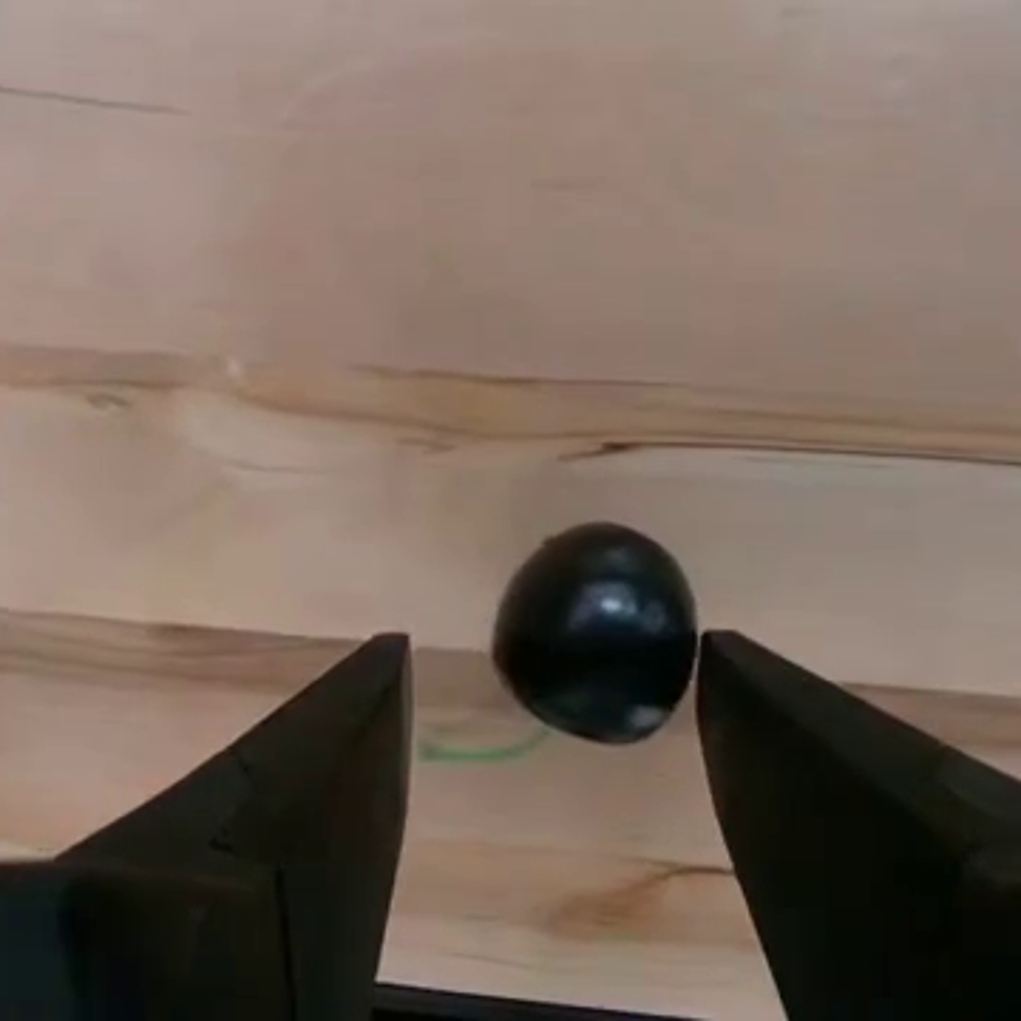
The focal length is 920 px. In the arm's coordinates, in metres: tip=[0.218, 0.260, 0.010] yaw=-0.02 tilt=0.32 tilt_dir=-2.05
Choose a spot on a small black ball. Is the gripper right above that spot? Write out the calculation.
Small black ball: pixel (597, 631)
Spot straight below the gripper: (570, 669)
Offset right in the image ≈ 0.003 m
Offset up in the image ≈ 0.005 m
Image right, in the arm's axes = (cos(yaw), sin(yaw)) = (cos(-0.02), sin(-0.02)) = (1.000, -0.020)
Image up, in the arm's axes = (-sin(yaw), cos(yaw)) = (0.020, 1.000)
Move = offset right × image right + offset up × image up = 0.003 × (1.000, -0.020) + 0.005 × (0.020, 1.000) = (0.003, 0.005) m
Target = tip + move = (0.218, 0.260) + (0.003, 0.005) = (0.221, 0.265) m
Length of the move = √(0.003² + 0.005²) = 0.006 m
Lined up (within 0.02 m)? 0.006 < 0.02, so yes
